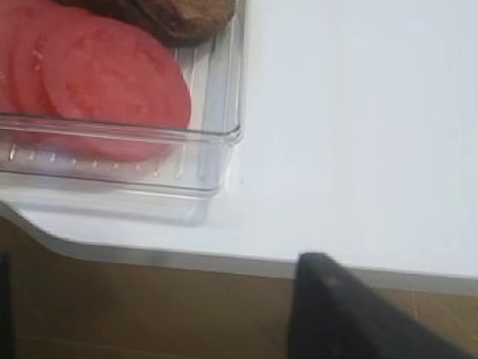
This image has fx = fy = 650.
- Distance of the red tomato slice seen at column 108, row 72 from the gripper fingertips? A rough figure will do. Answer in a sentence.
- The fingertips are 8 inches from the red tomato slice seen at column 108, row 72.
